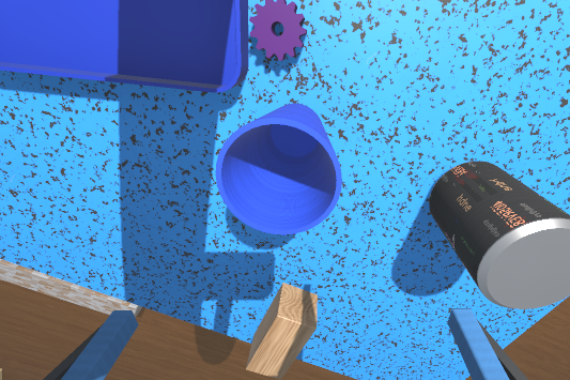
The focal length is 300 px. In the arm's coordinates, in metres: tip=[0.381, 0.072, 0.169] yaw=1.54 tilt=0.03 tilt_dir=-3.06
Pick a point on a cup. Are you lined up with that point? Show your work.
Cup: pixel (280, 171)
Going straight down, the gripper lands at: (312, 143)
Gap right in the image ≈ -0.025 m
Gap up in the image ≈ -0.012 m
Image right, in the arm's axes = (cos(yaw), sin(yaw)) = (cos(1.54), sin(1.54)) = (0.031, 1.000)
Image up, in the arm's axes = (-sin(yaw), cos(yaw)) = (-1.000, 0.031)
Move = gap right * image right + gap up * image up = -0.025 * (0.031, 1.000) + (-0.012) * (-1.000, 0.031) = (0.011, -0.025) m
Target = tip + move = (0.381, 0.072) + (0.011, -0.025) = (0.392, 0.047) m
Length of the move = sqrt(0.011^2 + (-0.025)^2) = 0.027 m
Lined up (within 0.02 m)? 0.027 >= 0.02, so no
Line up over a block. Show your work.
Block: pixel (283, 332)
Going straight down, the gripper lands at: (312, 143)
Gap right in the image ≈ -0.033 m
Gap up in the image ≈ -0.185 m
Image right, in the arm's axes = (cos(yaw), sin(yaw)) = (cos(1.54), sin(1.54)) = (0.031, 1.000)
Image up, in the arm's axes = (-sin(yaw), cos(yaw)) = (-1.000, 0.031)
Move = gap right * image right + gap up * image up = -0.033 * (0.031, 1.000) + (-0.185) * (-1.000, 0.031) = (0.184, -0.039) m
Target = tip + move = (0.381, 0.072) + (0.184, -0.039) = (0.565, 0.033) m
Length of the move = sqrt(0.184^2 + (-0.039)^2) = 0.188 m
Lined up before the move (within 0.02 m)? 0.188 >= 0.02, so no
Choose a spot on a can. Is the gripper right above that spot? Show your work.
Can: pixel (511, 237)
Going straight down, the gripper lands at: (312, 143)
Gap right in the image ≈ 0.123 m
Gap up in the image ≈ -0.028 m
Image right, in the arm's axes = (cos(yaw), sin(yaw)) = (cos(1.54), sin(1.54)) = (0.031, 1.000)
Image up, in the arm's axes = (-sin(yaw), cos(yaw)) = (-1.000, 0.031)
Move = gap right * image right + gap up * image up = 0.123 * (0.031, 1.000) + (-0.028) * (-1.000, 0.031) = (0.032, 0.122) m
Target = tip + move = (0.381, 0.072) + (0.032, 0.122) = (0.413, 0.194) m
Length of the move = sqrt(0.032^2 + 0.122^2) = 0.126 m
Lined up (within 0.02 m)? 0.126 >= 0.02, so no
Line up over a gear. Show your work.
Gear: pixel (267, 28)
Going straight down, the gripper lands at: (312, 143)
Gap right in the image ≈ -0.028 m
Gap up in the image ≈ 0.087 m
Image right, in the arm's axes = (cos(yaw), sin(yaw)) = (cos(1.54), sin(1.54)) = (0.031, 1.000)
Image up, in the arm's axes = (-sin(yaw), cos(yaw)) = (-1.000, 0.031)
Move = gap right * image right + gap up * image up = -0.028 * (0.031, 1.000) + 0.087 * (-1.000, 0.031) = (-0.088, -0.025) m
Target = tip + move = (0.381, 0.072) + (-0.088, -0.025) = (0.293, 0.047) m
Length of the move = sqrt((-0.088)^2 + (-0.025)^2) = 0.091 m
Lined up before the move (within 0.02 m)? 0.091 >= 0.02, so no
